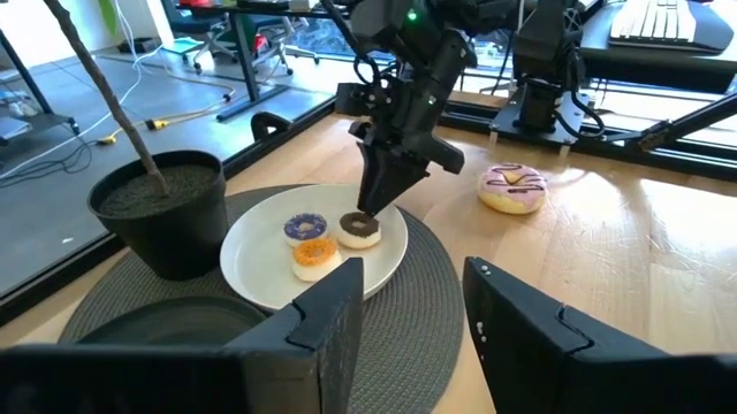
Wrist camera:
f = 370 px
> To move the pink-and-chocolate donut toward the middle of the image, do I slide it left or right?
Left
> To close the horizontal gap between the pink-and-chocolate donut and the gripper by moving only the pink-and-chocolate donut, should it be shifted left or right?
Left
